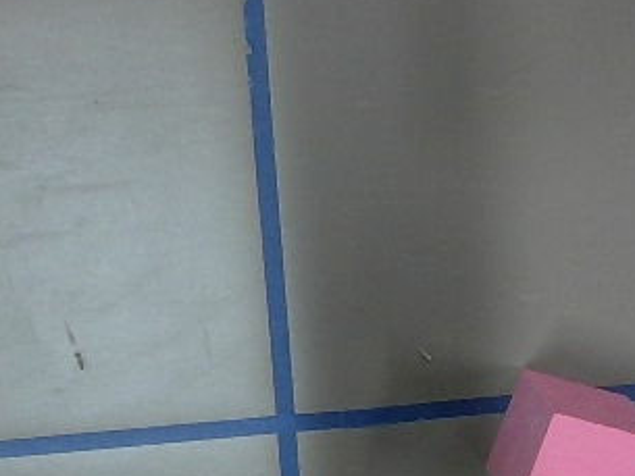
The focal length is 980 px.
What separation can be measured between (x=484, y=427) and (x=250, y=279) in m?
0.147

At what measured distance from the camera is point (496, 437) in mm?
512

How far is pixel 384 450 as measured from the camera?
51.2cm

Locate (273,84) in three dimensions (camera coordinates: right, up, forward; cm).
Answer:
(-2.1, 7.4, 47.0)

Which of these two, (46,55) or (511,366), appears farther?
(511,366)

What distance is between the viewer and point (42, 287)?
19.18 inches

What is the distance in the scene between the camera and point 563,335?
0.502 metres

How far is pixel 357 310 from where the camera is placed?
1.625ft

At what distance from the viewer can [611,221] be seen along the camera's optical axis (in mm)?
490

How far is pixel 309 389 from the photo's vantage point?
504 mm

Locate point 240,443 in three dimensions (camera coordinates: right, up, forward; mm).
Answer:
(-40, -108, 508)

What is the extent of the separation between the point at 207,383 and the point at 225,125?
13.3 centimetres

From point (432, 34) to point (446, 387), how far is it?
0.593 feet

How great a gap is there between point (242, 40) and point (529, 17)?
0.138m

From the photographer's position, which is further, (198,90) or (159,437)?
(159,437)

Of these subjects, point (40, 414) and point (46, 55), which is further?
point (40, 414)

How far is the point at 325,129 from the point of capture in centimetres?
47.5

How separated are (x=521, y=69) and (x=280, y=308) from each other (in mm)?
168

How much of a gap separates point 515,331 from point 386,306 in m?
0.069

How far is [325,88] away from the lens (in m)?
0.471

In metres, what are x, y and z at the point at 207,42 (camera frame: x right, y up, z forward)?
(-0.052, 0.092, 0.465)
